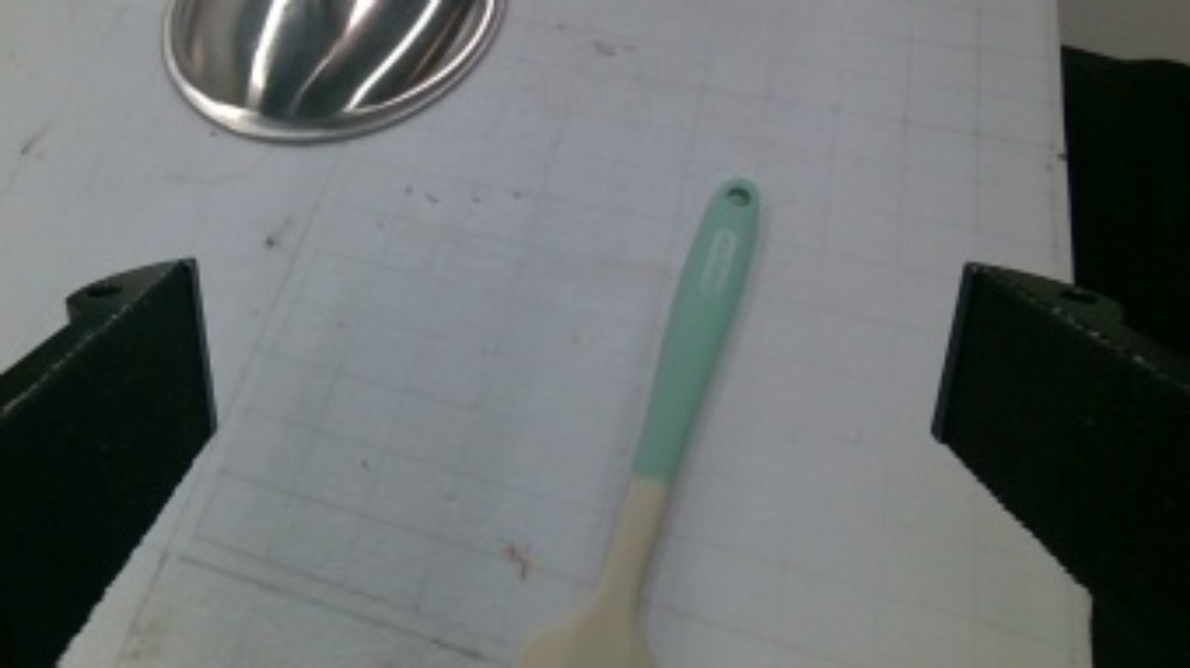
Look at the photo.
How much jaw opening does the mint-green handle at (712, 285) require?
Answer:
~17 millimeters.
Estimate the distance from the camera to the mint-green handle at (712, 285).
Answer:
~245 millimeters.
